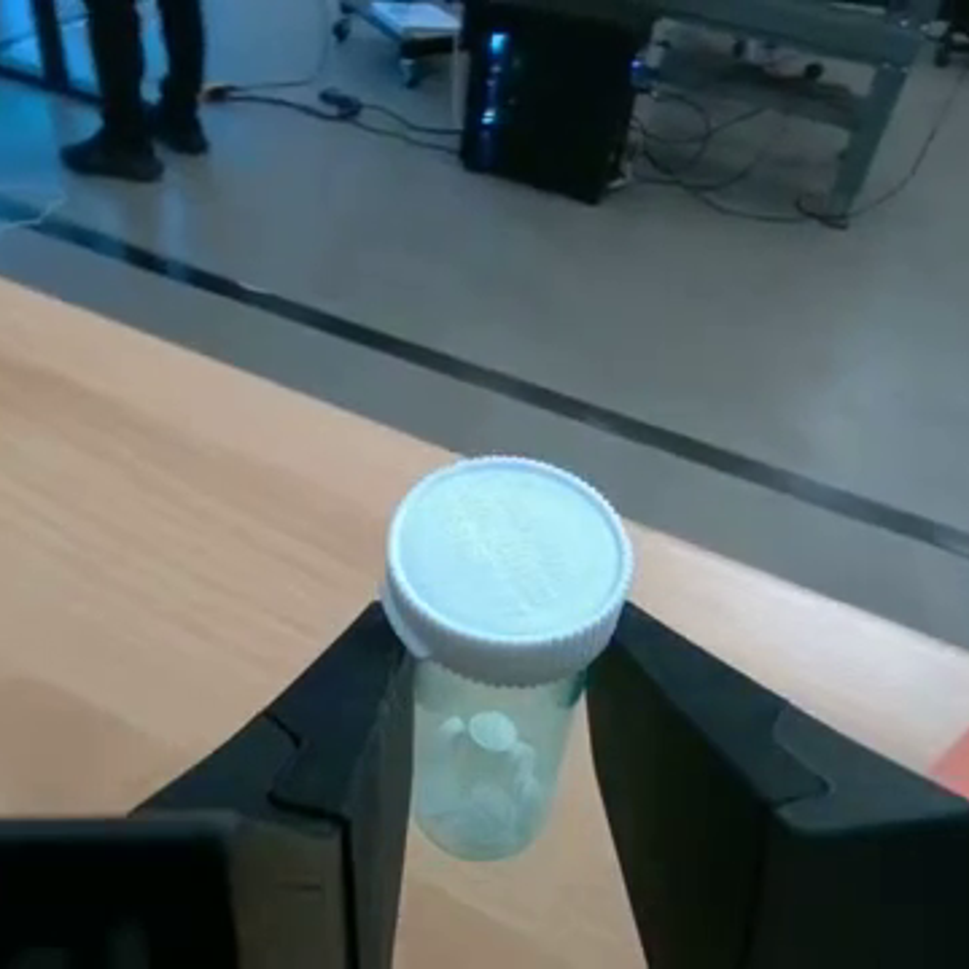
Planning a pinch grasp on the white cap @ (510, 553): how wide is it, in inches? 1.0 in
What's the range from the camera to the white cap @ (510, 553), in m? 0.090 m
